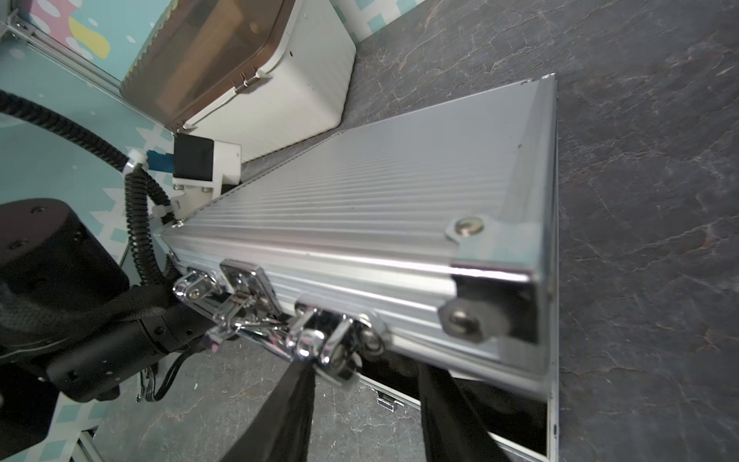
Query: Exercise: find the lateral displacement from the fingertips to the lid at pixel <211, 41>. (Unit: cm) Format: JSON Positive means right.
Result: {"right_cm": -18.6}
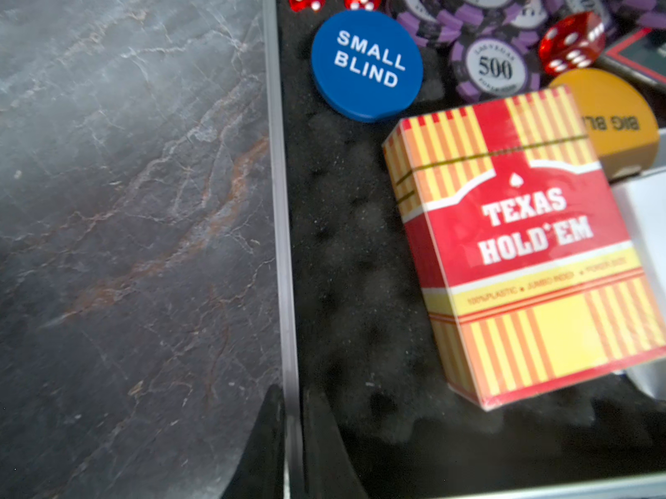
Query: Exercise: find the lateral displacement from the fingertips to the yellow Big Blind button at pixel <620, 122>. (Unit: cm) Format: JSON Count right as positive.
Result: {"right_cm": 12.9}
